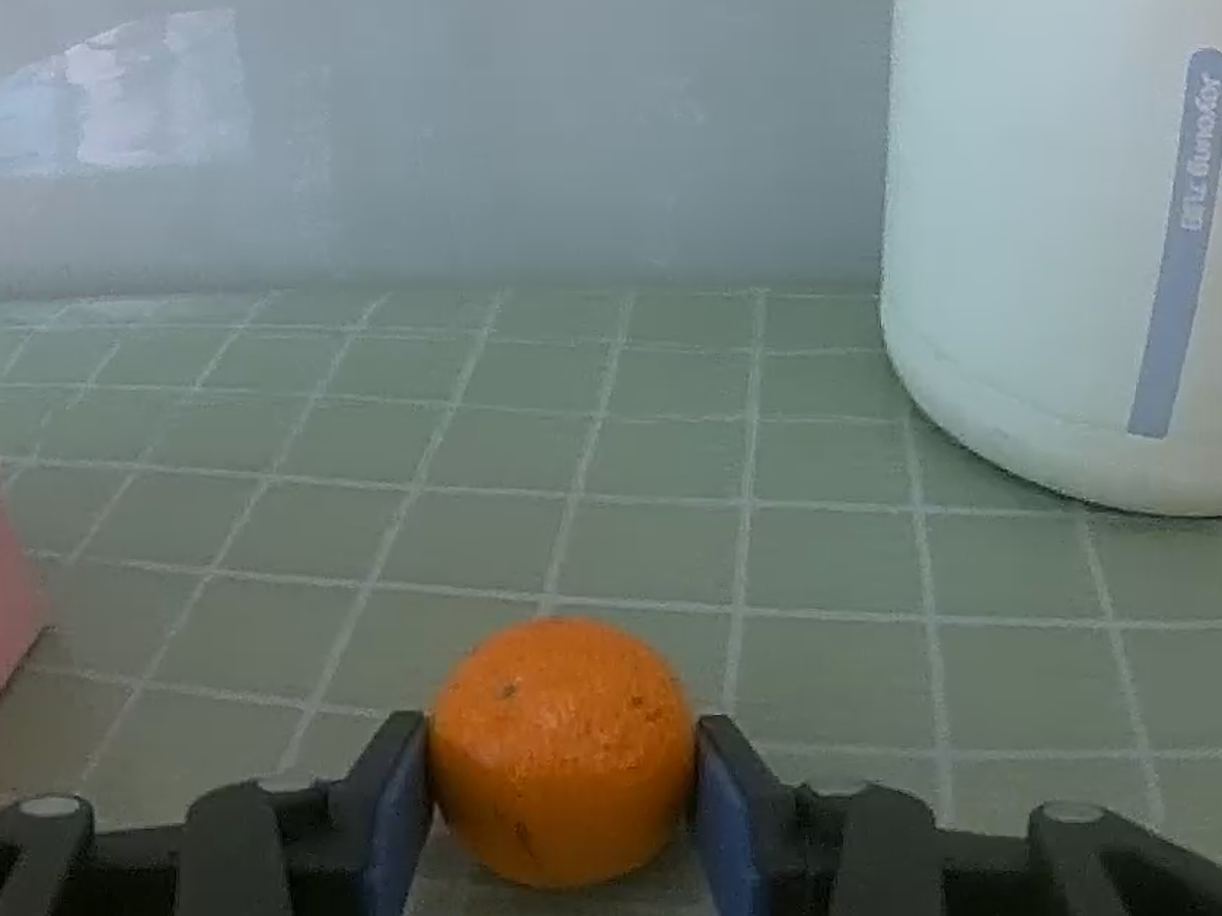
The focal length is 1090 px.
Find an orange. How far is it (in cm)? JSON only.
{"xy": [558, 733], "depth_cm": 13.1}
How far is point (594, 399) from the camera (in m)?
0.273
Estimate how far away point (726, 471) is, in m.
0.242
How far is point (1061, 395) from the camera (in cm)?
20.5
